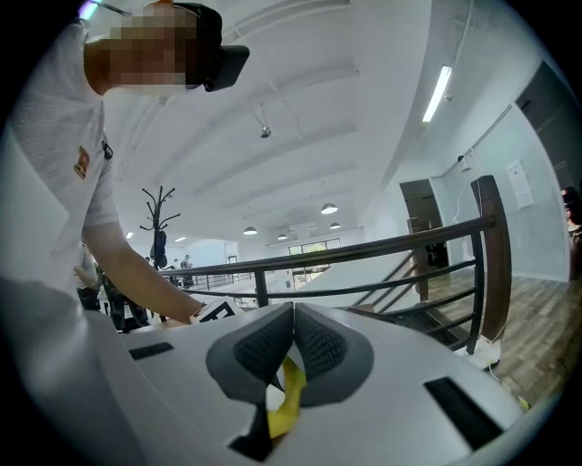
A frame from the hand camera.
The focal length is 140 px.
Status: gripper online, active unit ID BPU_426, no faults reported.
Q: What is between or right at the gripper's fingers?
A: A yellow object
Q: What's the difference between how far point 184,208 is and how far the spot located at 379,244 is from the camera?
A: 4.78 m.
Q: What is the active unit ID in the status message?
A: The active unit ID is BPU_426.
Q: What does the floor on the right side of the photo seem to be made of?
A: It seems to be made of wood or wood-look planks.
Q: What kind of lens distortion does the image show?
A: Strong fisheye distortion with dark corners
